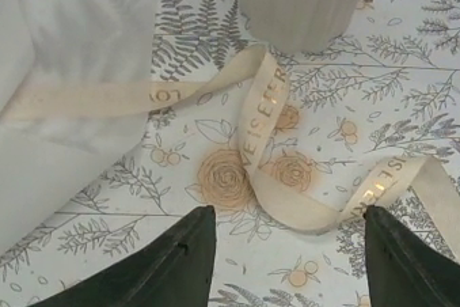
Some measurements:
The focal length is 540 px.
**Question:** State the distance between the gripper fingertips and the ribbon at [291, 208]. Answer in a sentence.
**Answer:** Distance is 0.198 m.

